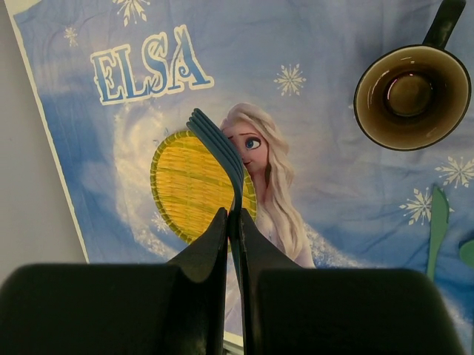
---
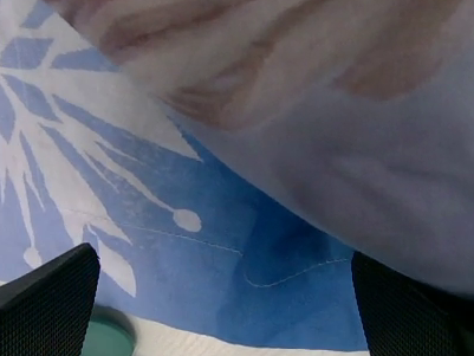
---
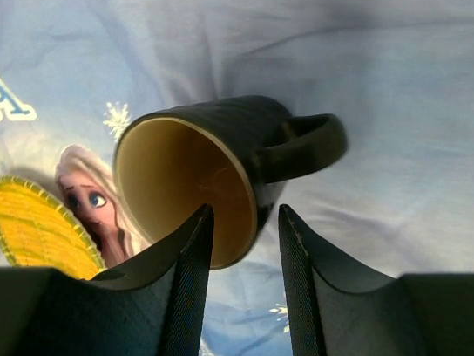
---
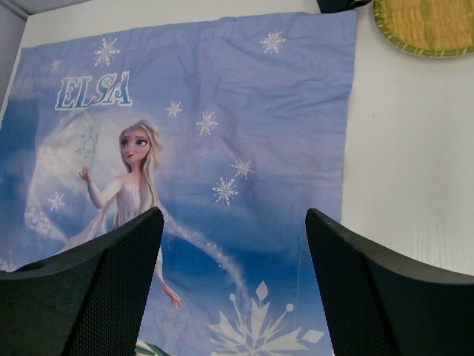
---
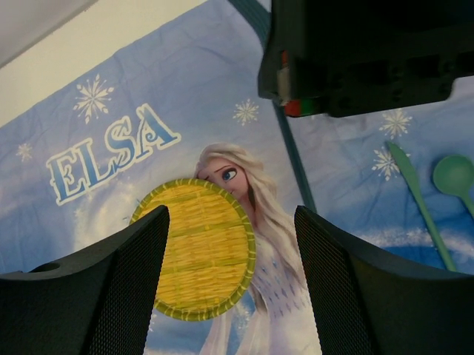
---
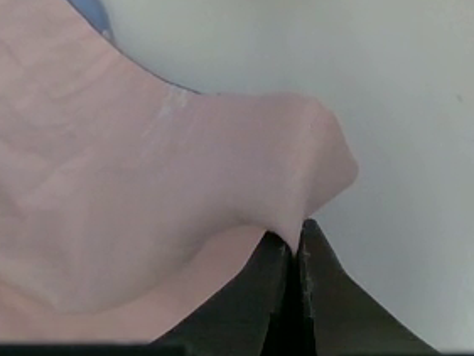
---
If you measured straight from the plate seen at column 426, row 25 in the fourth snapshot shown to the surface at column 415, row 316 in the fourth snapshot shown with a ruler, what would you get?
Close to 45.2 cm.
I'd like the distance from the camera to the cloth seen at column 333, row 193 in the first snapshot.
About 30.7 cm from the camera.
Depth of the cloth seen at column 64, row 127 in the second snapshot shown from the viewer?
Roughly 14.9 cm from the viewpoint.
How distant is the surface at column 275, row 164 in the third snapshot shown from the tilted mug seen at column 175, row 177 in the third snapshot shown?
About 6.3 cm, straight-line.
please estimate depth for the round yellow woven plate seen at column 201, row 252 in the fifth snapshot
Maybe 37.5 cm.
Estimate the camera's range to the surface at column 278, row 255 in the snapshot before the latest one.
About 35.4 cm.
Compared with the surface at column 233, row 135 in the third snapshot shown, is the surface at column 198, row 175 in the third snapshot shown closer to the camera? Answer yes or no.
no
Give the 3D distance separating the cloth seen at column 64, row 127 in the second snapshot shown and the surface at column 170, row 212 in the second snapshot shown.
~4.4 cm
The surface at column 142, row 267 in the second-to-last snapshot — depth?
Approximately 10.8 cm.
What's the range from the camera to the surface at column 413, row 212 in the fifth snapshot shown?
Maybe 31.6 cm.
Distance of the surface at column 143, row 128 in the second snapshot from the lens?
Its depth is about 14.3 cm.
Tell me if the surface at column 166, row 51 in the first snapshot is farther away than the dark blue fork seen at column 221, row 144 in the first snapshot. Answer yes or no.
yes
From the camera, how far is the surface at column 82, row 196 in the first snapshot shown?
About 59.1 cm.
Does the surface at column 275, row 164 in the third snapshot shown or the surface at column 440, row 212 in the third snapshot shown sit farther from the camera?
The surface at column 440, row 212 in the third snapshot shown sits farther back.
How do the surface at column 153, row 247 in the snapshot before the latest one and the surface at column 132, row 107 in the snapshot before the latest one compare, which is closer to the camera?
That would be the surface at column 153, row 247 in the snapshot before the latest one.
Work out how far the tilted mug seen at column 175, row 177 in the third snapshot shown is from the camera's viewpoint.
16.3 cm from the camera.
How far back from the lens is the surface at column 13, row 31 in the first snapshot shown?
The depth is 54.1 cm.
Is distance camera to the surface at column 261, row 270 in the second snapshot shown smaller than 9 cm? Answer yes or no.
no
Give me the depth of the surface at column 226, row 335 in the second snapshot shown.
Around 18.8 cm.
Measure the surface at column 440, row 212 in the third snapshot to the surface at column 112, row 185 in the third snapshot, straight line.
They're about 23.1 cm apart.
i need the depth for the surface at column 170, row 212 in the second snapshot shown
It's 15.9 cm away.
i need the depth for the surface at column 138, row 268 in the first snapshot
It's roughly 3.3 cm from the lens.
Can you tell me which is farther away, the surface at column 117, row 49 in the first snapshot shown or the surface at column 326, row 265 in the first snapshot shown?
I'd go with the surface at column 117, row 49 in the first snapshot shown.
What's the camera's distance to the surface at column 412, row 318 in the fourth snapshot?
Approximately 6.0 cm.
